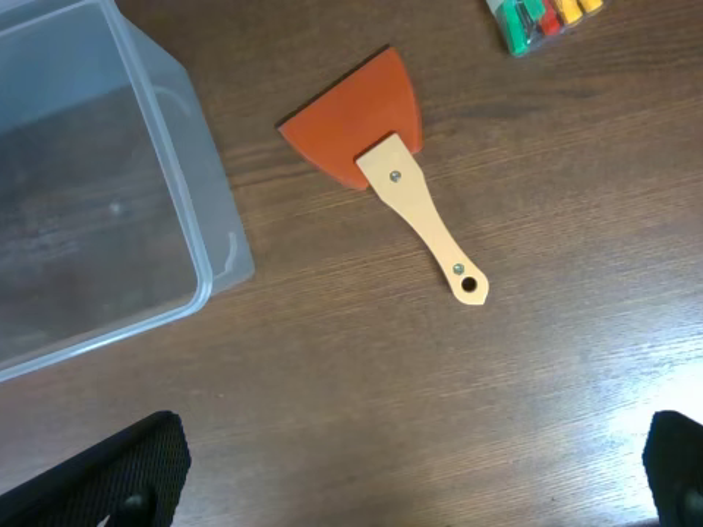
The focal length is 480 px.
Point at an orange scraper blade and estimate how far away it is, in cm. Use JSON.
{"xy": [365, 110], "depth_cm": 32.9}
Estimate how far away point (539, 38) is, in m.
0.321
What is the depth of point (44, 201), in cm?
35.5
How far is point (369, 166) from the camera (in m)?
0.325
